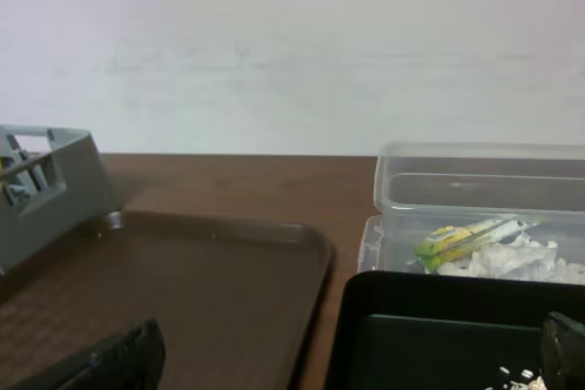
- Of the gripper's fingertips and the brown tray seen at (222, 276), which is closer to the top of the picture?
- the brown tray seen at (222, 276)
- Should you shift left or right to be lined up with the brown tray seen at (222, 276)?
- left
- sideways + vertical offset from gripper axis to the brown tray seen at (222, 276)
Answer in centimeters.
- left 11.8 centimeters, then down 14.1 centimeters
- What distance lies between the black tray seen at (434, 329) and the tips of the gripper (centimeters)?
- approx. 23.5 centimeters
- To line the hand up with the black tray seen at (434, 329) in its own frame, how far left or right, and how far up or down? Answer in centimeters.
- right 7.3 centimeters, then down 14.5 centimeters
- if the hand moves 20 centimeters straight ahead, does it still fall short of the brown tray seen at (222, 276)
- yep
